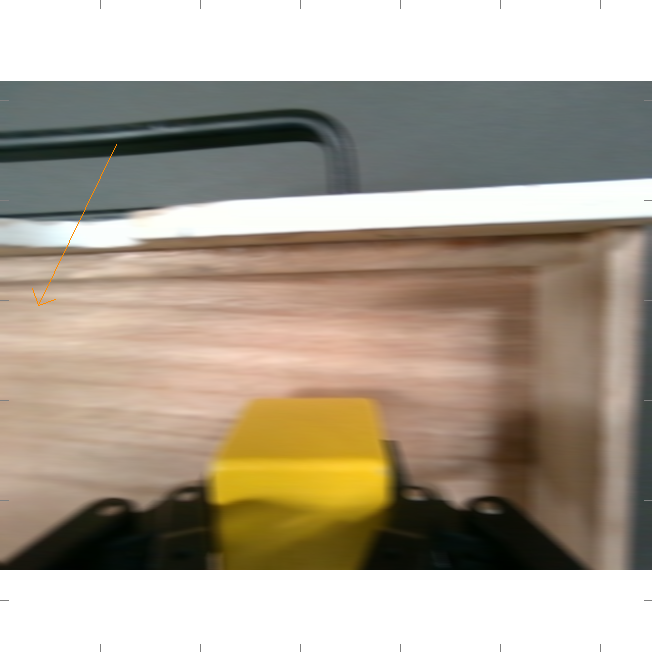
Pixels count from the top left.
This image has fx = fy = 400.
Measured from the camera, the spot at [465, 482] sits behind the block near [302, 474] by 8 centimetres.
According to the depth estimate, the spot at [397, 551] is 9 centimetres from the camera.
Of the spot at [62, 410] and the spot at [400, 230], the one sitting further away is the spot at [62, 410].
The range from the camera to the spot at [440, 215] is 10 centimetres.
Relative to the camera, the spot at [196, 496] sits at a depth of 12 centimetres.
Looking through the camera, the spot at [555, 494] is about 16 centimetres away.
